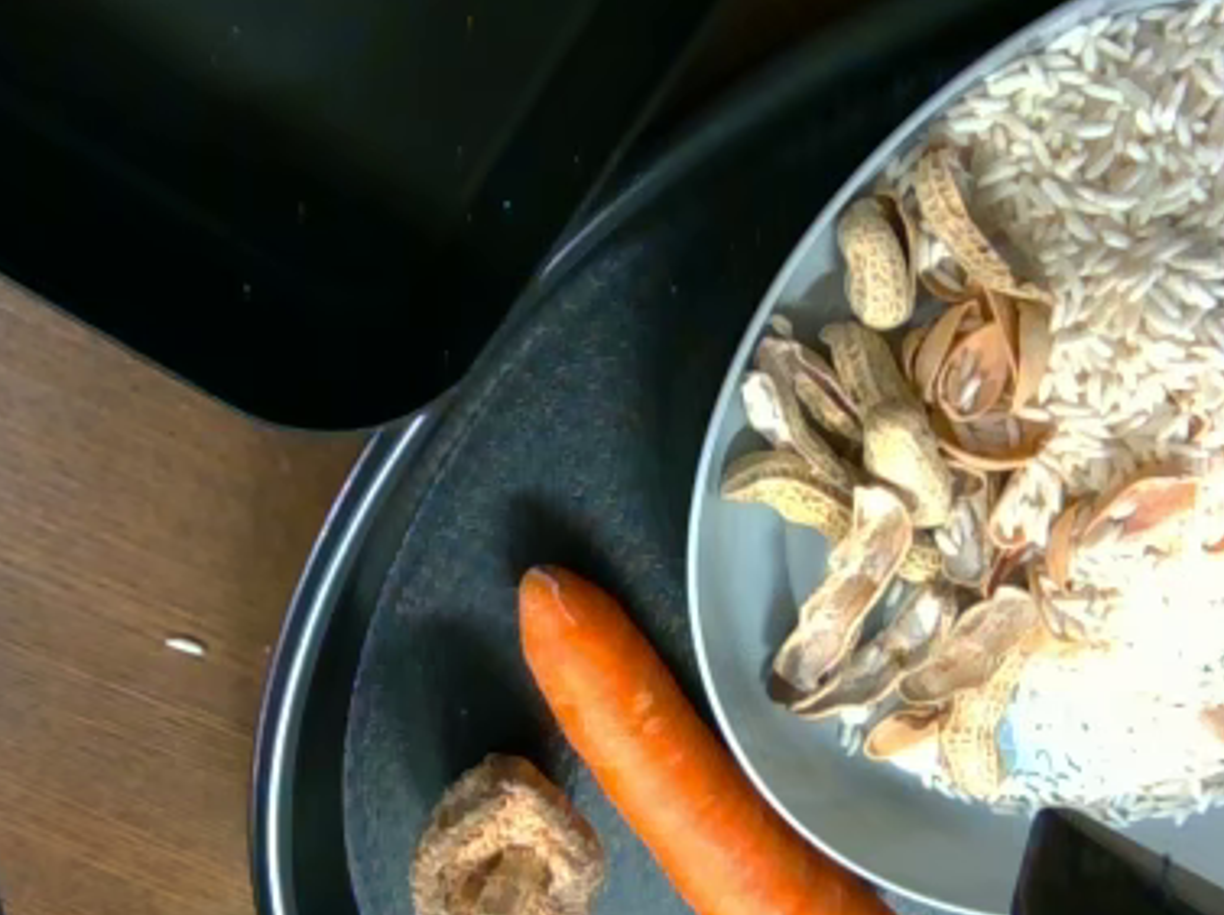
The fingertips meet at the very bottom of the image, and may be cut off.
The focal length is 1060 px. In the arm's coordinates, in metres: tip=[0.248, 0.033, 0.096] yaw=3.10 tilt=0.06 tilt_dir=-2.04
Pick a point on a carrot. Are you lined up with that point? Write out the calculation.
Carrot: pixel (725, 829)
Where the gripper would land: (498, 460)
Error right in the picture: about 0.042 m
Error up in the picture: about -0.064 m
Picture right, in the arm's axes = (cos(yaw), sin(yaw)) = (cos(3.10), sin(3.10)) = (-0.999, 0.042)
Picture up, in the arm's axes = (-sin(yaw), cos(yaw)) = (-0.042, -0.999)
Move = error right * picture right + error up * picture up = 0.042 * (-0.999, 0.042) + (-0.064) * (-0.042, -0.999) = (-0.039, 0.066) m
New position = tip + move = (0.248, 0.033) + (-0.039, 0.066) = (0.209, 0.099) m
Length of the move = sqrt((-0.039)^2 + 0.066^2) = 0.077 m
Lined up (within 0.02 m)? 0.077 >= 0.02, so no
